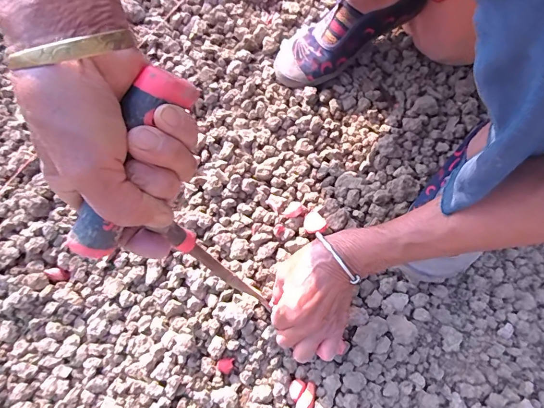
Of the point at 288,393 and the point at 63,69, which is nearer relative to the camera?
the point at 63,69

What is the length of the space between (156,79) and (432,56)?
47.4 cm

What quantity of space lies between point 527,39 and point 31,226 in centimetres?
53.0

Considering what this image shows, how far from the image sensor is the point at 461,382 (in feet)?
1.269

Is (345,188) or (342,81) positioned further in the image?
(342,81)

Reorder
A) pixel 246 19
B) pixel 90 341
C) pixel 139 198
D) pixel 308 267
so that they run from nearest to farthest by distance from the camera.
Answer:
pixel 139 198
pixel 308 267
pixel 90 341
pixel 246 19

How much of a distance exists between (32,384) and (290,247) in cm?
31.0

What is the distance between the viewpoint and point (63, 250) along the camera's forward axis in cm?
47.5

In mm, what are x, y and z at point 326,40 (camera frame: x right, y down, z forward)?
(76, -223, 514)

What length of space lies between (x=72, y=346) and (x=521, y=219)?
45.9cm

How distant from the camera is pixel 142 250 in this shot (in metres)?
0.260

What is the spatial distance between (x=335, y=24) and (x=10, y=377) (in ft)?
1.860

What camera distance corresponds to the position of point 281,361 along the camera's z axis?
40.6cm

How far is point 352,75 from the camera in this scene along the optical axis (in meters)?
0.550

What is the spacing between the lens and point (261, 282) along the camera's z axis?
0.447 meters

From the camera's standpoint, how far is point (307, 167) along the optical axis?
1.636ft

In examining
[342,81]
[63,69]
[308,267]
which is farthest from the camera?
[342,81]

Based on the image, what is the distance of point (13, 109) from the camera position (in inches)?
22.75

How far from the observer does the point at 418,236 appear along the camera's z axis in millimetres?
321

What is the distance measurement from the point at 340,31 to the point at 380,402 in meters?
0.452

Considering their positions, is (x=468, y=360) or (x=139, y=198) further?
(x=468, y=360)

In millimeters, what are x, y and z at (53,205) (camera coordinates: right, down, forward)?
(-271, 1, 502)

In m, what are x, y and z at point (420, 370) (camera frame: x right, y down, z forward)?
(0.161, 0.180, 0.398)
